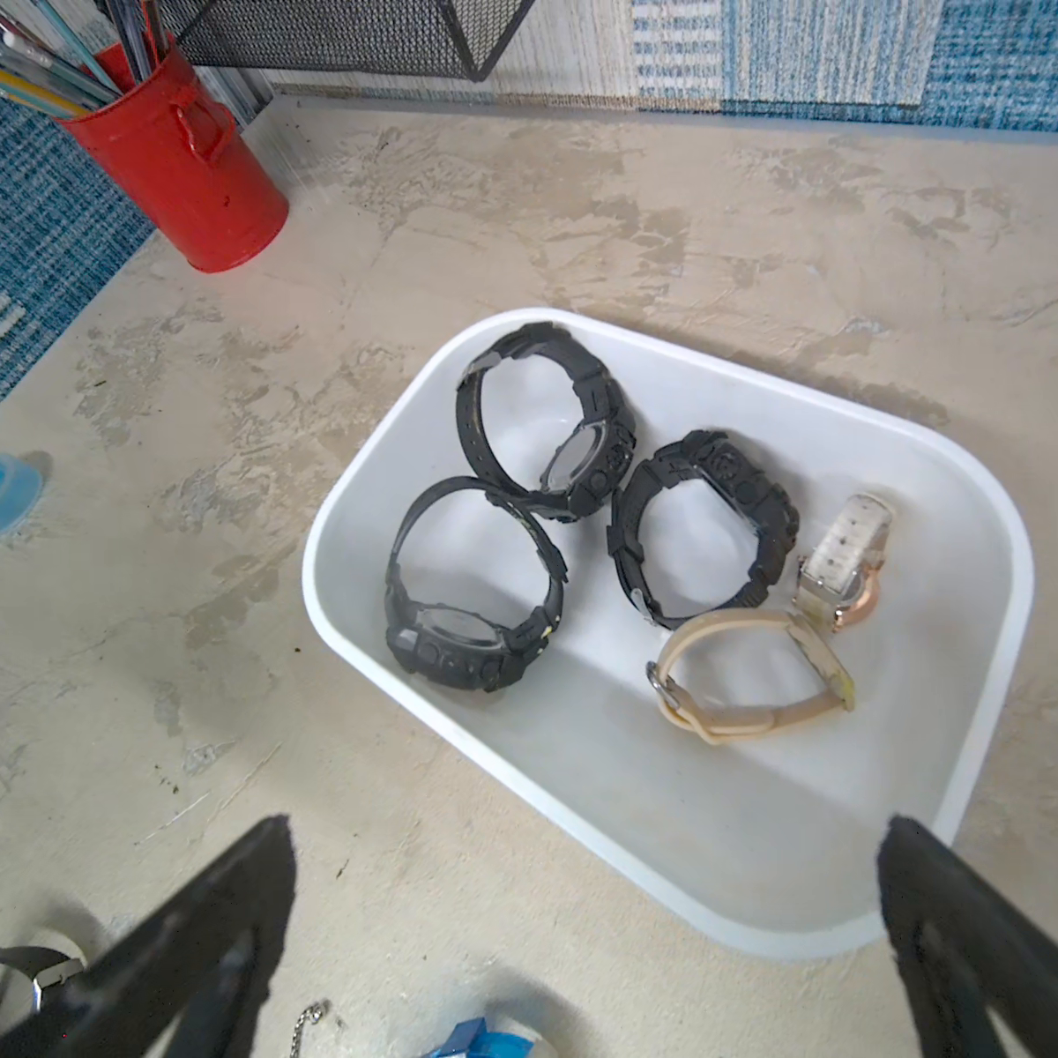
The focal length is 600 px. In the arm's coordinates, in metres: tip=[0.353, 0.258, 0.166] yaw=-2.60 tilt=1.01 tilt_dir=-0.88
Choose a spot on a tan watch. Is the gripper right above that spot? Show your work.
Tan watch: pixel (718, 725)
Going straight down, the gripper lands at: (660, 880)
Gap right in the image ≈ 0.019 m
Gap up in the image ≈ 0.051 m
Image right, in the arm's axes = (cos(yaw), sin(yaw)) = (cos(-2.60), sin(-2.60)) = (-0.857, -0.516)
Image up, in the arm's axes = (-sin(yaw), cos(yaw)) = (0.516, -0.857)
Move = gap right · image right + gap up · image up = 0.019 · (-0.857, -0.516) + 0.051 · (0.516, -0.857) = (0.010, -0.054) m
New position = tip + move = (0.353, 0.258) + (0.010, -0.054) = (0.363, 0.204) m
Distance to move = √(0.010² + (-0.054)²) = 0.055 m
Lined up (within 0.02 m)? 0.055 ≥ 0.02, so no
